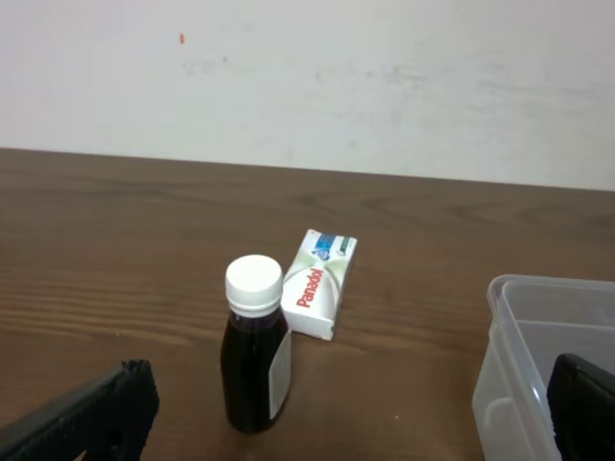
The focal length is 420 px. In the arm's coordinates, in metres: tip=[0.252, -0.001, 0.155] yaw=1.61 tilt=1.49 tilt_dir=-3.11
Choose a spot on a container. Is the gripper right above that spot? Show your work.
Container: pixel (519, 384)
Going straight down, the gripper lands: below the image
Gap right in the image ≈ 0.087 m
Gap up in the image ≈ 0.059 m
Image right, in the arm's axes = (cos(yaw), sin(yaw)) = (cos(1.61), sin(1.61)) = (-0.039, 0.999)
Image up, in the arm's axes = (-sin(yaw), cos(yaw)) = (-0.999, -0.039)
Move = gap right × image right + gap up × image up = 0.087 × (-0.039, 0.999) + 0.059 × (-0.999, -0.039) = (-0.062, 0.085) m
Goal = tip + move = (0.252, -0.001) + (-0.062, 0.085) = (0.190, 0.084) m
Distance to move = √((-0.062)² + 0.085²) = 0.105 m
Lined up (within 0.02 m)? 0.105 ≥ 0.02, so no
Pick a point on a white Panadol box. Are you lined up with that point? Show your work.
White Panadol box: pixel (320, 284)
Going straight down, the gripper lands: below the image
Gap right in the image ≈ -0.003 m
Gap up in the image ≈ 0.209 m
Image right, in the arm's axes = (cos(yaw), sin(yaw)) = (cos(1.61), sin(1.61)) = (-0.039, 0.999)
Image up, in the arm's axes = (-sin(yaw), cos(yaw)) = (-0.999, -0.039)
Move = gap right × image right + gap up × image up = -0.003 × (-0.039, 0.999) + 0.209 × (-0.999, -0.039) = (-0.209, -0.011) m
Goal = tip + move = (0.252, -0.001) + (-0.209, -0.011) = (0.043, -0.012) m
Distance to move = √((-0.209)² + (-0.011)²) = 0.209 m
Lined up (within 0.02 m)? 0.209 ≥ 0.02, so no
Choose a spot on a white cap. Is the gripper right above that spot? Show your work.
White cap: pixel (254, 283)
Going straight down, the gripper lands: below the image
Gap right in the image ≈ -0.039 m
Gap up in the image ≈ 0.105 m
Image right, in the arm's axes = (cos(yaw), sin(yaw)) = (cos(1.61), sin(1.61)) = (-0.039, 0.999)
Image up, in the arm's axes = (-sin(yaw), cos(yaw)) = (-0.999, -0.039)
Move = gap right × image right + gap up × image up = -0.039 × (-0.039, 0.999) + 0.105 × (-0.999, -0.039) = (-0.103, -0.043) m
Goal = tip + move = (0.252, -0.001) + (-0.103, -0.043) = (0.149, -0.044) m
Distance to move = √((-0.103)² + (-0.043)²) = 0.112 m
Lined up (within 0.02 m)? 0.112 ≥ 0.02, so no
